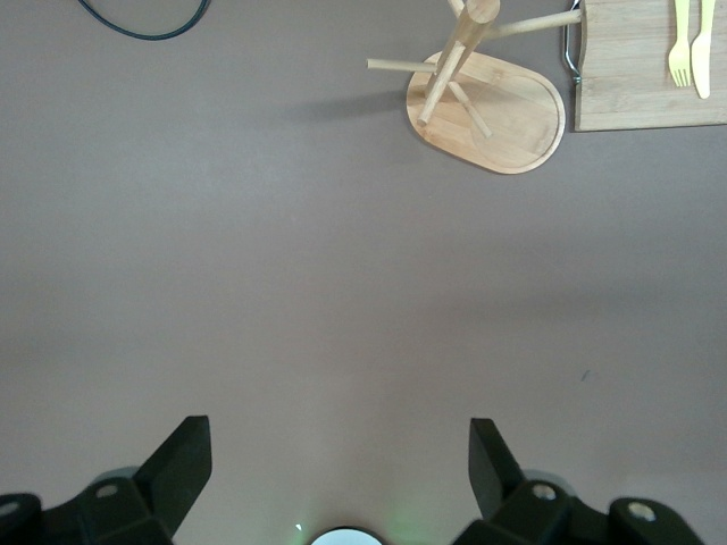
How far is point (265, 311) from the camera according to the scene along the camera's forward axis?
0.658 meters

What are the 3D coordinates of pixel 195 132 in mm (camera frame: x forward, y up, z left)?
(613, 203, 239)

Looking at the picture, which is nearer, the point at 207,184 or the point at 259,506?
the point at 207,184

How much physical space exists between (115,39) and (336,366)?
55.2 cm

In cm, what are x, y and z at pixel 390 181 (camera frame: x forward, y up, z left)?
(62.0, 13.6, -3.2)

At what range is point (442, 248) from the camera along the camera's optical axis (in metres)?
0.636

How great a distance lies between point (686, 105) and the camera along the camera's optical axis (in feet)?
1.895

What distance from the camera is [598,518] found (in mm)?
102

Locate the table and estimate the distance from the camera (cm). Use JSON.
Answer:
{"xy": [339, 437], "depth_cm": 69.5}

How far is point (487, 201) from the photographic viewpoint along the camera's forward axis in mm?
622

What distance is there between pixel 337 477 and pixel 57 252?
55.1 centimetres

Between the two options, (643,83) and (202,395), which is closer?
(643,83)

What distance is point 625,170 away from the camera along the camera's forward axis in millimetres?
611

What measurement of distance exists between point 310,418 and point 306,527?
0.200 meters

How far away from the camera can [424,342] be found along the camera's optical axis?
0.663 meters

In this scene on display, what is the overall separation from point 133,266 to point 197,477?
59.2 cm

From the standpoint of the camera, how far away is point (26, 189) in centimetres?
63.1

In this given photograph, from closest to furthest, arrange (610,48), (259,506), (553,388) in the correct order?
(610,48) → (553,388) → (259,506)
